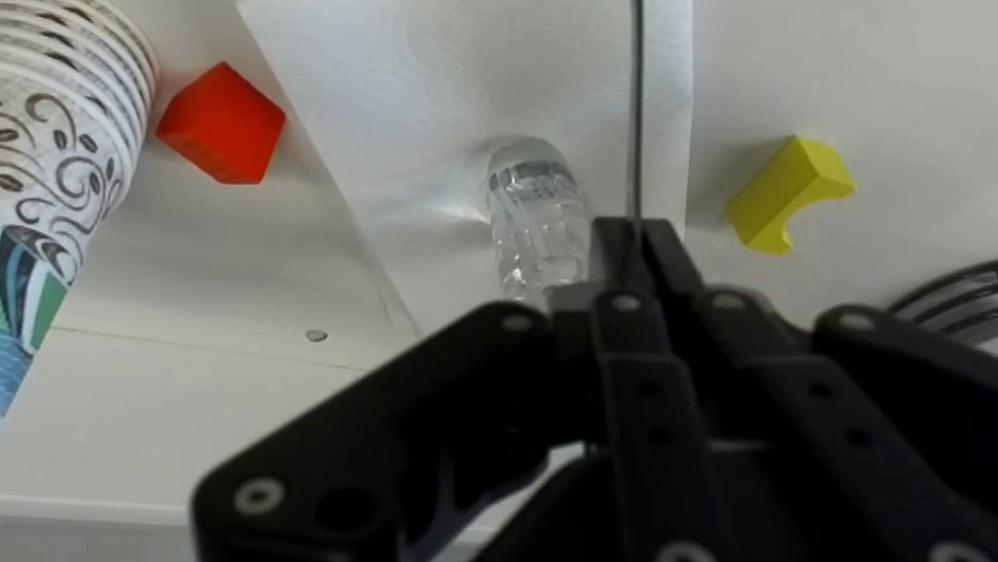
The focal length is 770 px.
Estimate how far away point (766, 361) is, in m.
0.103
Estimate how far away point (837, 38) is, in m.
0.365
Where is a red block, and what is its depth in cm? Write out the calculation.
Pixel: (223, 122)
Edge pixels: (180, 92), (271, 158)
Span in pixels = sqrt((271 - 180)**2 + (158 - 92)**2) = 112 px
Real span ~ 4.9 cm
Distance = focal length * real span / span in pixels = 770 * 4.9 / 112 = 33.7 cm
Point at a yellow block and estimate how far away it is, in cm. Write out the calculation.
Pixel: (804, 178)
Edge pixels: (741, 239), (835, 151)
Span in pixels = sqrt((835 - 741)**2 + (239 - 151)**2) = 129 px
Real span ~ 6.8 cm
Distance = focal length * real span / span in pixels = 770 * 6.8 / 129 = 40.6 cm
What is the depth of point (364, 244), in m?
0.439
